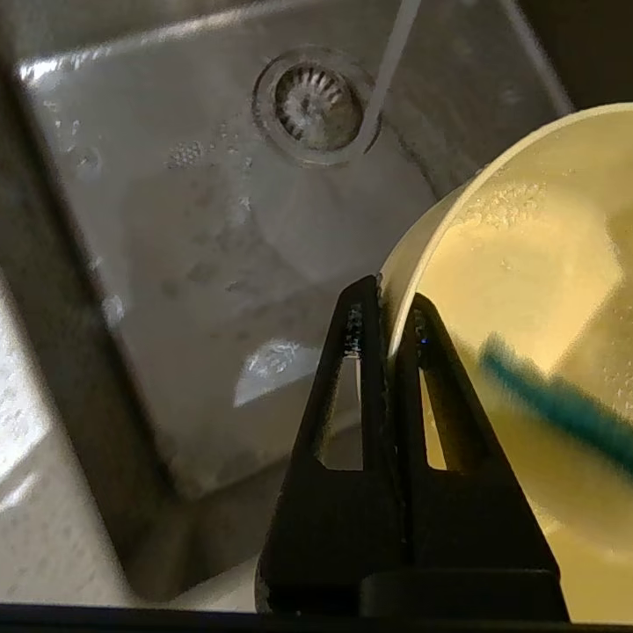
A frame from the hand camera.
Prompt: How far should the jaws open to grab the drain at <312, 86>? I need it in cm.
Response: 10.5 centimetres

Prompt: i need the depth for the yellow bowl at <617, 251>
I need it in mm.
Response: 171 millimetres

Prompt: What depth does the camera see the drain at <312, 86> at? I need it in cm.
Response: 52.1 centimetres

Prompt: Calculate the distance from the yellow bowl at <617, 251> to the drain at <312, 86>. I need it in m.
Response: 0.415 metres

